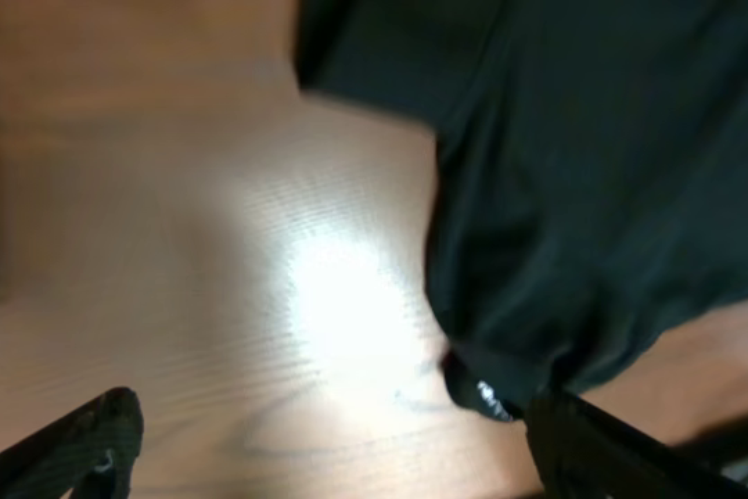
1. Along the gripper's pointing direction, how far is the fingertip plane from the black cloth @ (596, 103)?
That'd be 18.0 centimeters.
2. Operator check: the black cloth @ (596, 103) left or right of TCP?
right
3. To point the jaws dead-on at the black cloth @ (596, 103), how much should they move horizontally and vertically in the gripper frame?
Shift 14.1 centimeters right and 3.7 centimeters up.
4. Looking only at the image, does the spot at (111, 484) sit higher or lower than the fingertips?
In the image, the spot at (111, 484) appears lower than the fingertips.
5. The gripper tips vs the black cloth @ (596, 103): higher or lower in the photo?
In the photo, the gripper tips appear lower than the black cloth @ (596, 103).
